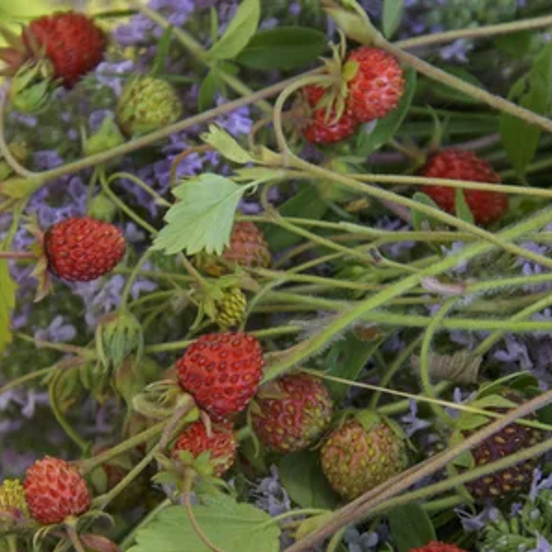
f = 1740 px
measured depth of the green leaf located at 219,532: 24.9 cm
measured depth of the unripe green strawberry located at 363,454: 26.2 cm
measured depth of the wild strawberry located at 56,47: 29.7 cm
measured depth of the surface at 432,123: 31.2 cm
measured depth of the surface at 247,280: 26.4 cm
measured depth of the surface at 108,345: 27.2 cm
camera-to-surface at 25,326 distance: 30.6 cm
